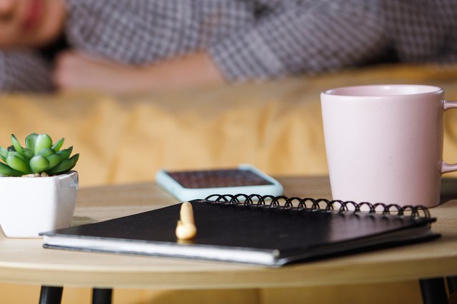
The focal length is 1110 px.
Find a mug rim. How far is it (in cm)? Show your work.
Pixel: (383, 90)
Endpoints: (322, 93), (442, 88)
Size in the image = sqrt((442 - 322)^2 + (93 - 88)^2) = 120 px
Actual size ≈ 9.0 cm
Distance from the camera = focal length * actual size / size in the image = 1110 * 9.0 / 120 = 83.2 cm
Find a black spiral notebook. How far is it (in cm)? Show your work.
Pixel: (253, 229)
Endpoints: (44, 237), (433, 220)
Size in the image = sqrt((433 - 44)^2 + (237 - 220)^2) = 389 px
Actual size ≈ 23.8 cm
Distance from the camera = focal length * actual size / size in the image = 1110 * 23.8 / 389 = 67.9 cm
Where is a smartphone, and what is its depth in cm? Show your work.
Pixel: (217, 183)
Endpoints: (156, 181), (278, 183)
Size in the image = sqrt((278 - 156)^2 + (183 - 181)^2) = 122 px
Actual size ≈ 9.9 cm
Distance from the camera = focal length * actual size / size in the image = 1110 * 9.9 / 122 = 90.1 cm
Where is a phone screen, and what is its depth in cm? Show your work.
Pixel: (218, 178)
Endpoints: (168, 173), (272, 183)
Size in the image = sqrt((272 - 168)^2 + (183 - 173)^2) = 104 px
Actual size ≈ 8.6 cm
Distance from the camera = focal length * actual size / size in the image = 1110 * 8.6 / 104 = 91.8 cm
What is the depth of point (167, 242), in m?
0.66
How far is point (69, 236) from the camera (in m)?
0.68
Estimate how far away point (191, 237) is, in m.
0.67
